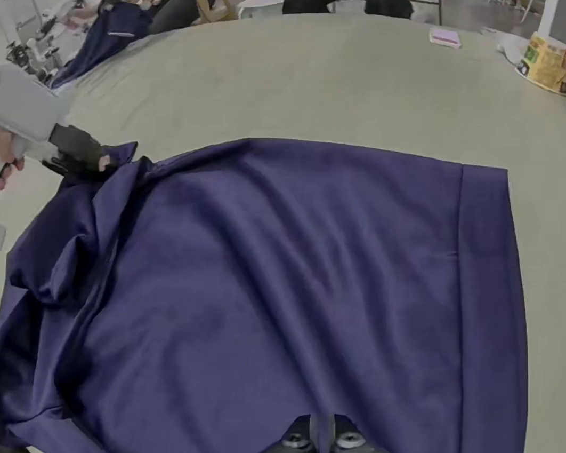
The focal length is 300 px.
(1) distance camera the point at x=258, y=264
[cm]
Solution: 25.4 centimetres
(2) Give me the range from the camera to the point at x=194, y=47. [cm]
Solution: 72.5 centimetres
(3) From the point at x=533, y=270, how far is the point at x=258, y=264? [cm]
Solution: 25.2 centimetres
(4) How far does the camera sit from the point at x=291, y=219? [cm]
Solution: 27.9 centimetres
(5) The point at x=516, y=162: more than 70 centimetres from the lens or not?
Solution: nope
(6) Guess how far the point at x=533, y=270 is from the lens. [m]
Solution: 0.212 metres
